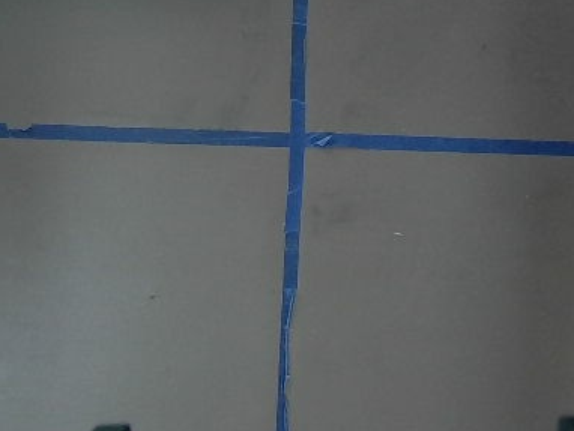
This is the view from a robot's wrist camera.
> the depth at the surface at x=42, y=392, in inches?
19 inches
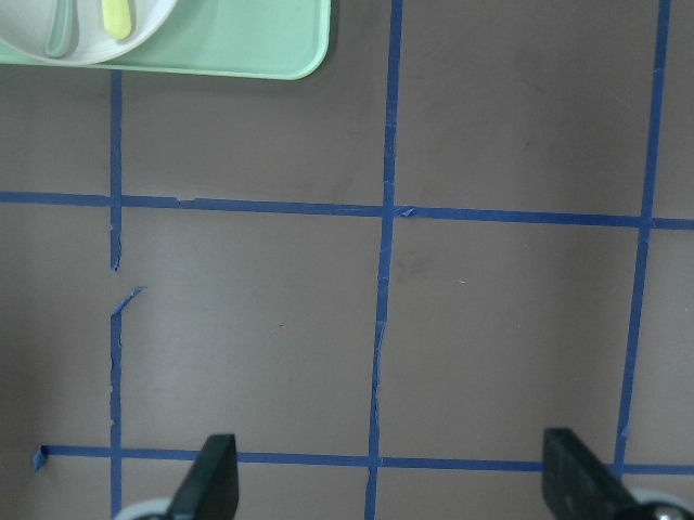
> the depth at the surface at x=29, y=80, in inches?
17 inches
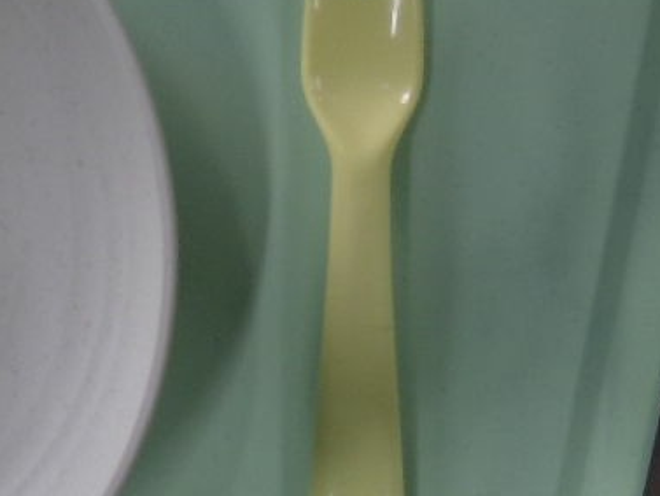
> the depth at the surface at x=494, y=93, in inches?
7 inches
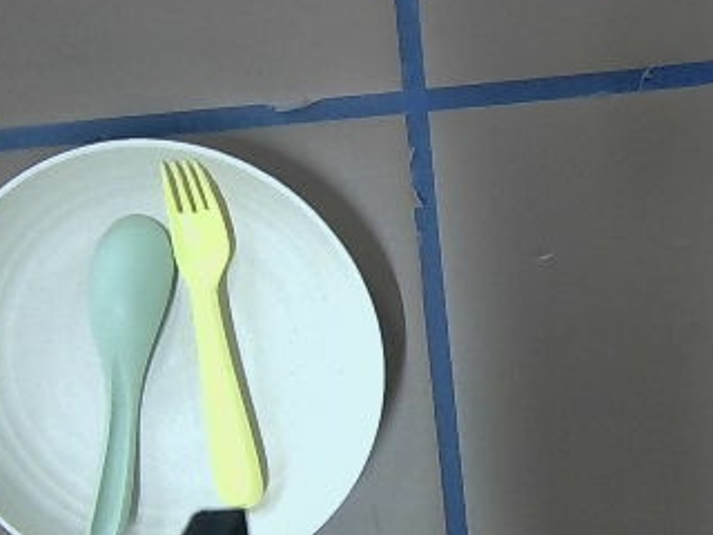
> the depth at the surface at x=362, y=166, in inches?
18 inches
